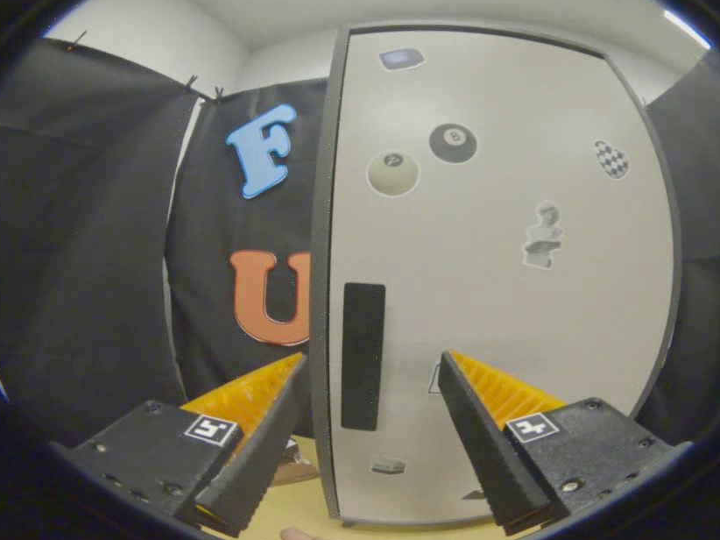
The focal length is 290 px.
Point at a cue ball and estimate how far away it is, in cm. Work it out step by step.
Position in the image: (392, 172)
Opposite edges: (368, 174), (418, 174)
Size in pixels = 418 − 368 = 50 px
Actual size ≈ 4.4 cm
Depth = focal length × actual size / size in pixels = 290 × 4.4 / 50 = 25.5 cm
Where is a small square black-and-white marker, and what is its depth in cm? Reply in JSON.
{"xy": [212, 429], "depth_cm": 6.3}
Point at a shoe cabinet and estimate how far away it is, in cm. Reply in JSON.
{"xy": [498, 278], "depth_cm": 21.4}
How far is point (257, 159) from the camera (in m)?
0.876
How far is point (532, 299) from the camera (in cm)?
20.7
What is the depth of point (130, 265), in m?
0.676
